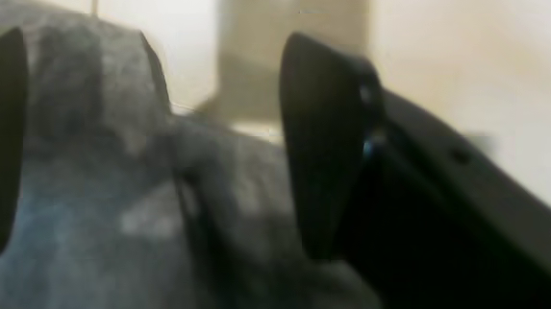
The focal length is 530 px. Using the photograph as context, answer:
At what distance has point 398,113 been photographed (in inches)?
3.42

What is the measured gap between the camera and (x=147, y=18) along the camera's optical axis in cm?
14.5

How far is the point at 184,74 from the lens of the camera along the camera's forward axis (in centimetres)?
14.4

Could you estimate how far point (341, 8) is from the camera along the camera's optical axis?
0.476 ft

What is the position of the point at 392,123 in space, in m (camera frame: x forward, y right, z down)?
(0.084, 0.016, -0.005)

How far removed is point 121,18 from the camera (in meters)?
0.144

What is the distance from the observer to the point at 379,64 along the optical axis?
0.497ft

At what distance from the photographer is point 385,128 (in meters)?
0.083

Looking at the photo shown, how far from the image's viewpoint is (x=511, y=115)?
15.7 cm

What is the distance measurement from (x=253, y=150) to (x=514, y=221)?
0.264 feet

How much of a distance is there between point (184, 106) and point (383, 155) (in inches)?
2.82

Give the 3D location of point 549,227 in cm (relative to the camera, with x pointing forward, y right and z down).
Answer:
(6.9, 3.0, 0.8)

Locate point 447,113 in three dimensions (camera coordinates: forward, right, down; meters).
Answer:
(0.157, 0.045, -0.012)

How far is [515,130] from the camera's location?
159 millimetres
